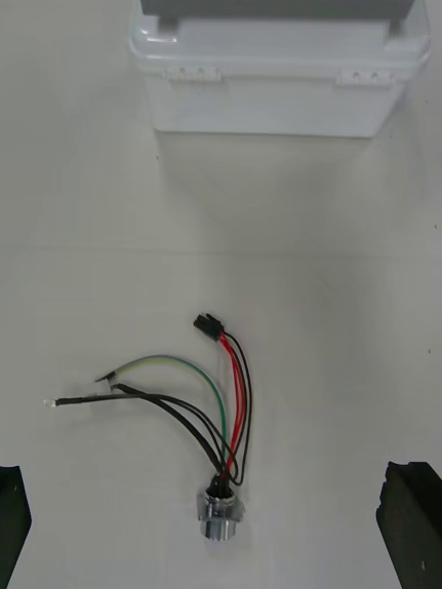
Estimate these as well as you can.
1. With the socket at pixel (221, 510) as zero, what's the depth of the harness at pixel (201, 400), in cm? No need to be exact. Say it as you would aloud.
Five centimetres.
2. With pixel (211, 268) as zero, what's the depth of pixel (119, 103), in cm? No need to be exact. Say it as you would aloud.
Six centimetres.
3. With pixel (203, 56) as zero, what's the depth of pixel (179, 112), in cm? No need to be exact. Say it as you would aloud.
Seven centimetres.
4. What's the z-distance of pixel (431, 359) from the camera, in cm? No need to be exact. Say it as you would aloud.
Thirty-five centimetres.
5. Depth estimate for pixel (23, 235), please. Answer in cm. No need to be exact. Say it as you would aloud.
Thirty-eight centimetres.
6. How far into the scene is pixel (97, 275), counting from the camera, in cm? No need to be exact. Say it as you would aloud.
Thirty-seven centimetres.
